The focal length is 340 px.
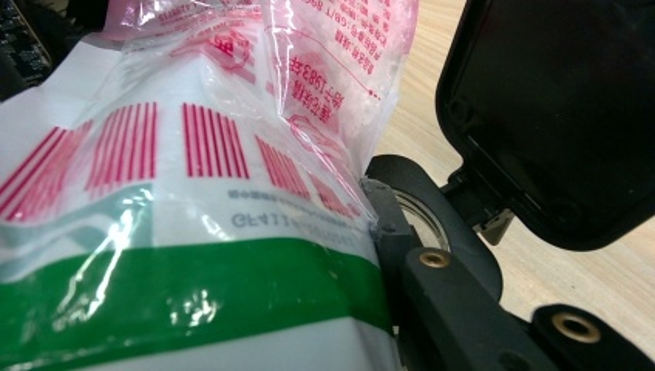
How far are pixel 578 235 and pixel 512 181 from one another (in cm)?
2.4

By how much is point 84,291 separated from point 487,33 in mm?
112

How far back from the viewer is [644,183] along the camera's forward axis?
0.074 m

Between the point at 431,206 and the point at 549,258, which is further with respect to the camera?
the point at 549,258

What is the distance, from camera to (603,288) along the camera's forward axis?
0.564ft

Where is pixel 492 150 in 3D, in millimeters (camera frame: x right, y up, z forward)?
(55, 12, 112)

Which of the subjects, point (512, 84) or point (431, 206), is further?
point (431, 206)

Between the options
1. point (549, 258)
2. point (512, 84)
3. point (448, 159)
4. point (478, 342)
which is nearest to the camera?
point (478, 342)

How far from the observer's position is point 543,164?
0.096 meters

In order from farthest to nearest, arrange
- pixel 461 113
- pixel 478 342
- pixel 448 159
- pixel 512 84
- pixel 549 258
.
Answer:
pixel 448 159 → pixel 549 258 → pixel 461 113 → pixel 512 84 → pixel 478 342

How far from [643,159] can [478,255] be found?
0.170 feet

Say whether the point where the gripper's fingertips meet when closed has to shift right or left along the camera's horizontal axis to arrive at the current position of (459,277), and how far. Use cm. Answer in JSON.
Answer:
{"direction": "right", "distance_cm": 1.7}

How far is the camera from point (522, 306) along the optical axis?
6.86 inches

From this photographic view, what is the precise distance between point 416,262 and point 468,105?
7.0 cm

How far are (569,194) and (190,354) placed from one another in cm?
9.9

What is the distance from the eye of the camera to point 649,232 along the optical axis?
18.2 centimetres

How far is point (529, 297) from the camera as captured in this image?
0.176 m

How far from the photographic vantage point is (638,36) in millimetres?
66

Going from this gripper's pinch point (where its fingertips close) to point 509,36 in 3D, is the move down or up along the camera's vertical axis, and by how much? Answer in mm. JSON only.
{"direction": "up", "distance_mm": 48}

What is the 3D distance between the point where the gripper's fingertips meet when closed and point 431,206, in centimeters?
3.2

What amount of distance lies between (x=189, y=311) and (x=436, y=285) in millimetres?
42

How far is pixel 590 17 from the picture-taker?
0.238ft

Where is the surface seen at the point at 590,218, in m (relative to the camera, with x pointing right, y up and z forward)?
(0.070, -0.009, 0.088)

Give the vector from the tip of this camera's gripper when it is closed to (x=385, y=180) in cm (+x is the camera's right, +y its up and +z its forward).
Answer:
(1.4, 0.9, 1.9)

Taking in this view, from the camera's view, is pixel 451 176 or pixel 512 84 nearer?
pixel 512 84

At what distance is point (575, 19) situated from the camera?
75mm

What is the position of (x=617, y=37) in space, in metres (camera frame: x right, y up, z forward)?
(0.060, 0.031, 0.069)
